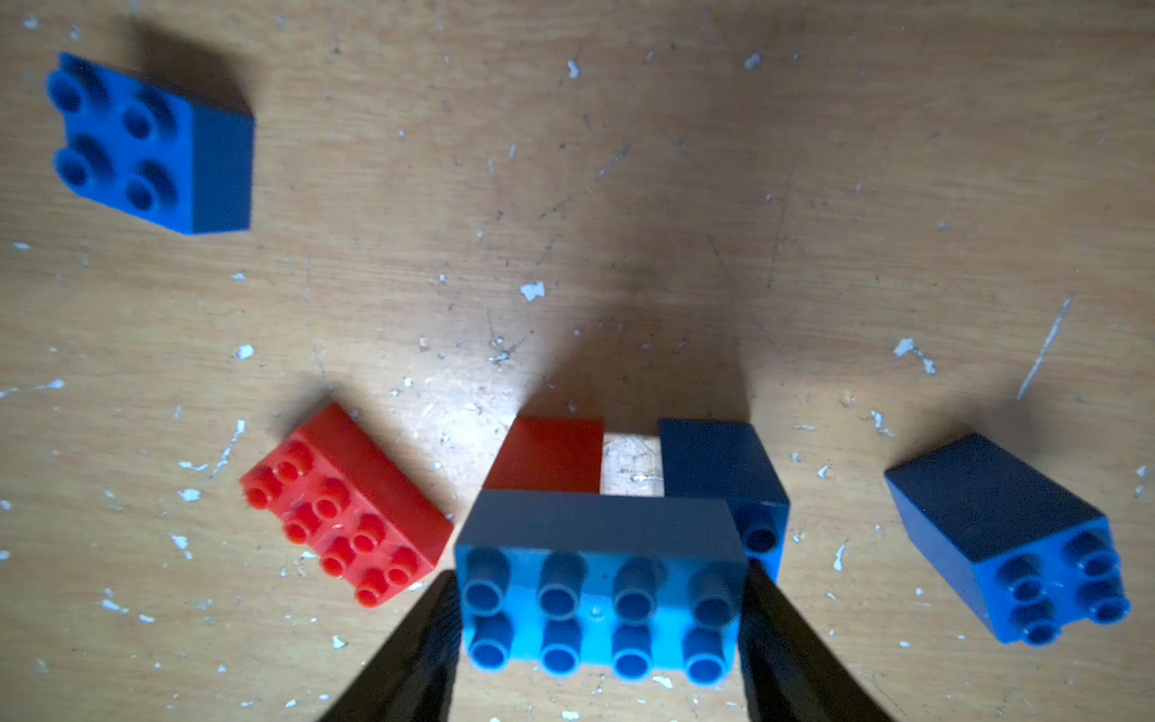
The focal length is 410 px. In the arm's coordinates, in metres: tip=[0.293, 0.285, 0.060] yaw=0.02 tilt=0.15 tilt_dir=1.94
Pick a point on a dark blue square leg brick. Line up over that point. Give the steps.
Dark blue square leg brick: pixel (716, 462)
Spot straight below the gripper: (586, 589)
Offset right in the image ≈ 0.034 m
Offset up in the image ≈ 0.016 m
Image right, in the arm's axes = (cos(yaw), sin(yaw)) = (cos(0.02), sin(0.02)) = (1.000, 0.020)
Image up, in the arm's axes = (-sin(yaw), cos(yaw)) = (-0.020, 1.000)
Move = offset right * image right + offset up * image up = 0.034 * (1.000, 0.020) + 0.016 * (-0.020, 1.000) = (0.034, 0.017) m
New position = tip + move = (0.293, 0.285) + (0.034, 0.017) = (0.327, 0.302) m
Distance to move = sqrt(0.034^2 + 0.017^2) = 0.038 m
Lined up before moving (within 0.02 m)? 0.038 >= 0.02, so no
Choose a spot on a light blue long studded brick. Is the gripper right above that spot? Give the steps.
Light blue long studded brick: pixel (599, 580)
Spot straight below the gripper: (586, 589)
Offset right in the image ≈ 0.003 m
Offset up in the image ≈ 0.015 m
Image right, in the arm's axes = (cos(yaw), sin(yaw)) = (cos(0.02), sin(0.02)) = (1.000, 0.020)
Image up, in the arm's axes = (-sin(yaw), cos(yaw)) = (-0.020, 1.000)
Move = offset right * image right + offset up * image up = 0.003 * (1.000, 0.020) + 0.015 * (-0.020, 1.000) = (0.003, 0.015) m
New position = tip + move = (0.293, 0.285) + (0.003, 0.015) = (0.296, 0.300) m
Distance to move = sqrt(0.003^2 + 0.015^2) = 0.015 m
Lined up (within 0.02 m)? 0.015 < 0.02, so yes
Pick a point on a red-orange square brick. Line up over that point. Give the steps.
Red-orange square brick: pixel (346, 505)
Spot straight below the gripper: (586, 589)
Offset right in the image ≈ -0.080 m
Offset up in the image ≈ -0.006 m, after correcting for the viewing angle (in raw pixels, the point is above the landing spot)
Image right, in the arm's axes = (cos(yaw), sin(yaw)) = (cos(0.02), sin(0.02)) = (1.000, 0.020)
Image up, in the arm's axes = (-sin(yaw), cos(yaw)) = (-0.020, 1.000)
Move = offset right * image right + offset up * image up = -0.080 * (1.000, 0.020) + (-0.006) * (-0.020, 1.000) = (-0.080, -0.008) m
New position = tip + move = (0.293, 0.285) + (-0.080, -0.008) = (0.213, 0.277) m
Distance to move = sqrt((-0.080)^2 + (-0.008)^2) = 0.080 m
Lined up before moving (within 0.02 m)? 0.080 >= 0.02, so no
